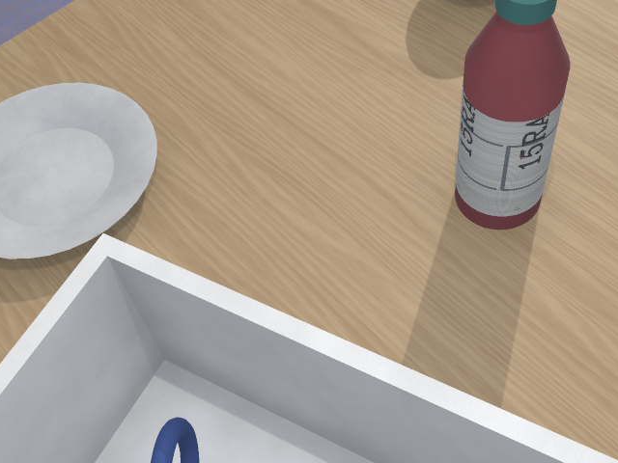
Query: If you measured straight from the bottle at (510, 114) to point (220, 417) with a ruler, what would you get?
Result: 236 millimeters
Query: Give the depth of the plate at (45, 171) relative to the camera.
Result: 600 millimeters
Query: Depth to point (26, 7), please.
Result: 1889 millimeters
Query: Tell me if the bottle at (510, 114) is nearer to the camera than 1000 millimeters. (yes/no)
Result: yes
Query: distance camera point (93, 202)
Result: 579 millimeters
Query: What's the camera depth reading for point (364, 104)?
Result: 611 millimeters
